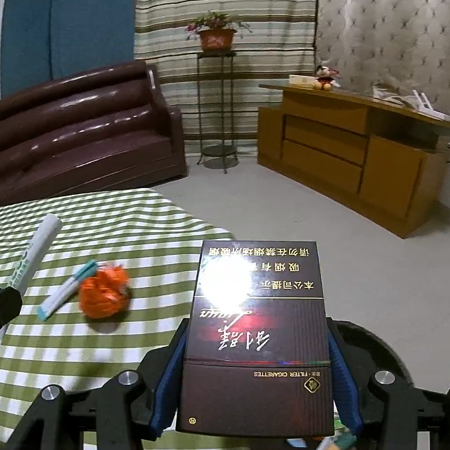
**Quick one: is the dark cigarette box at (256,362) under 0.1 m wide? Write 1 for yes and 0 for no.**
1

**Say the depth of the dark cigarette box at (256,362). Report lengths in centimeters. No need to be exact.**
9

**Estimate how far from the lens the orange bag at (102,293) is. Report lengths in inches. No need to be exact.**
8

